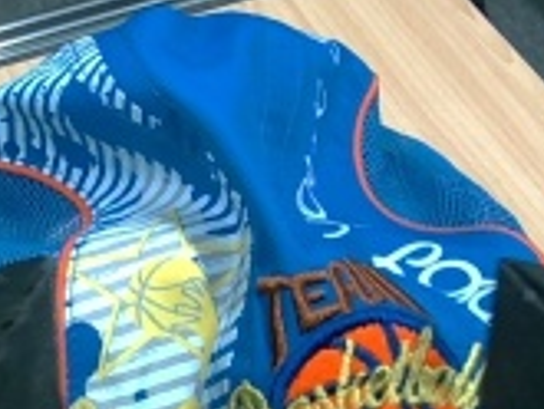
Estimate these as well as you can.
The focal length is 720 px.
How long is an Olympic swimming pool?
An Olympic swimming pool is 50 metres long.
Does the gap between the lens and the spot at [179, 235] exceed 67 mm? Yes or no?
yes
From the camera, how far is the spot at [140, 341]? Give it in millimetres.
127 mm
I want to know how far the point at pixel [288, 311] is from the camera. Give it in millimetres.
110 mm
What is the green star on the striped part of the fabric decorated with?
The star is yellow, not green, and it has a basketball drawn on it.
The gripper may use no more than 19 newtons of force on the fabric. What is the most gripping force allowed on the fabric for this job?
The gripping force must be no more than 19 newtons.
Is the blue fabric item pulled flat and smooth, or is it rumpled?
Rumpled
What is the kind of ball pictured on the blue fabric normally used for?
Playing basketball
From where the camera sits, does the spot at [21, 245] lie nearer than the spot at [255, 265]? Yes or no?
no
